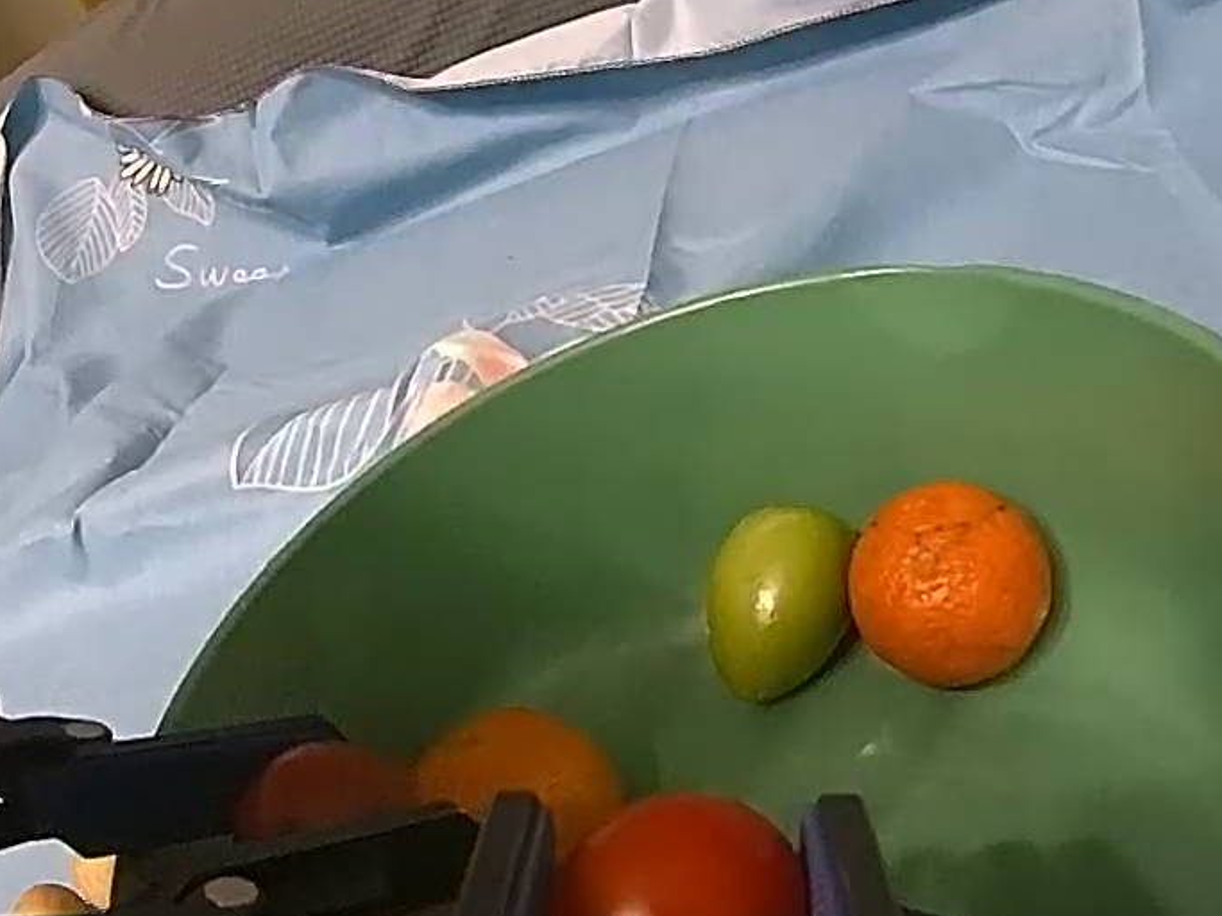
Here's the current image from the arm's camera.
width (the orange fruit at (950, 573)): 41 mm
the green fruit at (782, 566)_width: 31 mm
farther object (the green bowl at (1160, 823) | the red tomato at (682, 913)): the green bowl
